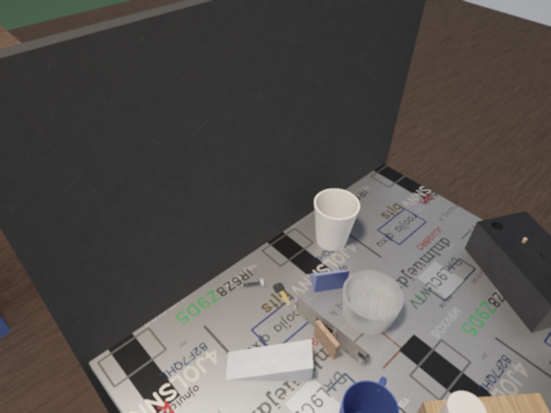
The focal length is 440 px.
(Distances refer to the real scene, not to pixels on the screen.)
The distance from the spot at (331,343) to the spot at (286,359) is 7.6cm.
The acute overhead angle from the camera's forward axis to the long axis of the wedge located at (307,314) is 47 deg.
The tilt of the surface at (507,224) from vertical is 89 deg.
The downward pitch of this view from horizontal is 43 deg.
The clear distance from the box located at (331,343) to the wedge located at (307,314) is 0.5cm.
